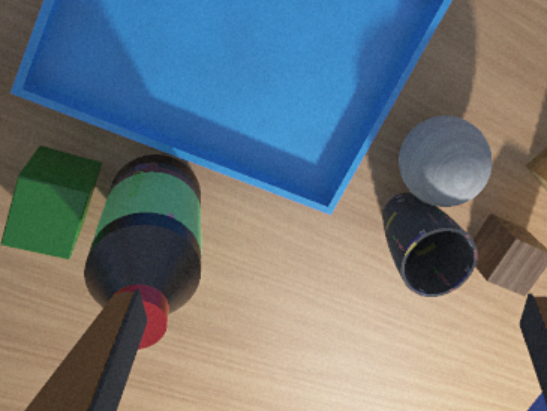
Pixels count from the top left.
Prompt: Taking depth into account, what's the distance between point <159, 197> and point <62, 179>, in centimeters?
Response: 6.5 centimeters

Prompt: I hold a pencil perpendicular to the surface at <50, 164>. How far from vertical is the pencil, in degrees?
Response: 90°

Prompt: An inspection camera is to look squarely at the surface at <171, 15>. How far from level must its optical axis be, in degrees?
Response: 90°

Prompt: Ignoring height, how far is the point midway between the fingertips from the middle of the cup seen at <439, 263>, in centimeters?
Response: 19.2 centimeters

